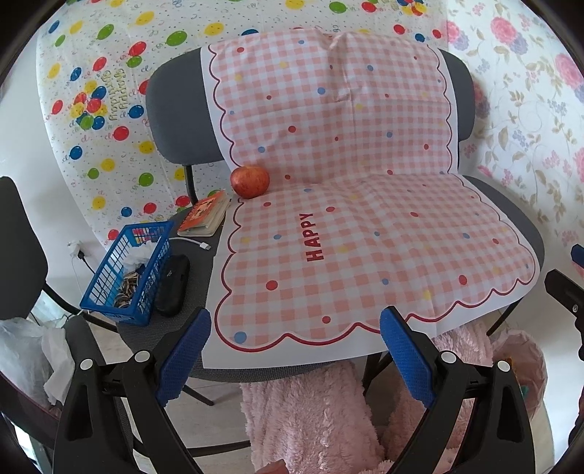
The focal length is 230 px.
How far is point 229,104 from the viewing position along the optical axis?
365 millimetres

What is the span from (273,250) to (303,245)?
44 millimetres

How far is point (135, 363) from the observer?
5.8 cm

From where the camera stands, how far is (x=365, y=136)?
42.7 cm

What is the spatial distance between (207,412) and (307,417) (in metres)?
0.56

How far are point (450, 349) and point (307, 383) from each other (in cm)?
20.3

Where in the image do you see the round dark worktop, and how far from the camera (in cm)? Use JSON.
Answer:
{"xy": [197, 277], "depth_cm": 30.4}

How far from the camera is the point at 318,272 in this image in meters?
0.28

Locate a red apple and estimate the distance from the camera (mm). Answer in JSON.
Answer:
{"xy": [250, 181], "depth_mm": 423}

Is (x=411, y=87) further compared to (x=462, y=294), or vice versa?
(x=411, y=87)

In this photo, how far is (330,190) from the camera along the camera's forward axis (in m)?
0.43

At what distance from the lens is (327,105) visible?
370 millimetres

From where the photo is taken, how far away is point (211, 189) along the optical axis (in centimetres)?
63.3

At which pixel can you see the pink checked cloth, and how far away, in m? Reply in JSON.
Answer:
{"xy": [365, 226], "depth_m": 0.329}

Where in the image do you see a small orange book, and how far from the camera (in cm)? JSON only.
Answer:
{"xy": [204, 215], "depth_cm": 37.4}

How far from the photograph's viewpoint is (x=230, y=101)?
1.184ft

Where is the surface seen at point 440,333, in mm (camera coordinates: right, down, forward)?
(185, 108, 227)

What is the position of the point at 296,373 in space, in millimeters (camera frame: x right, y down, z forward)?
(3, 137, 219)

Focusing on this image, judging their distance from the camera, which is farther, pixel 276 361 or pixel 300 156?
pixel 300 156

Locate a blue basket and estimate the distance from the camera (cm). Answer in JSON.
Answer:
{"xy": [128, 270], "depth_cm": 28.1}

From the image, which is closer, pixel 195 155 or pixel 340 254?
pixel 340 254

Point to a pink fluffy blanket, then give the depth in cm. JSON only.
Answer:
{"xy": [310, 412], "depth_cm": 22.3}

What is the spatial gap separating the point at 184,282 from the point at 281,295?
14.1cm
